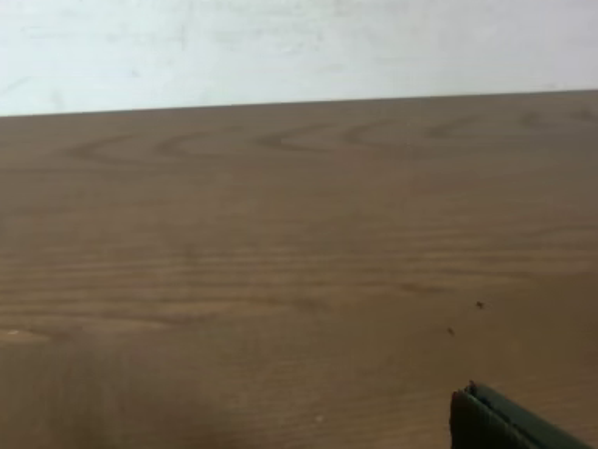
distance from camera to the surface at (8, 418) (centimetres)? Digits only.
8
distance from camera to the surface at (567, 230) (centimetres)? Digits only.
46
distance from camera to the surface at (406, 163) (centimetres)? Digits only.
53
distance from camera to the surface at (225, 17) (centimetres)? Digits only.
55
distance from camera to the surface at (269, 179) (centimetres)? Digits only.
48
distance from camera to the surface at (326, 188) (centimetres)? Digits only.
48
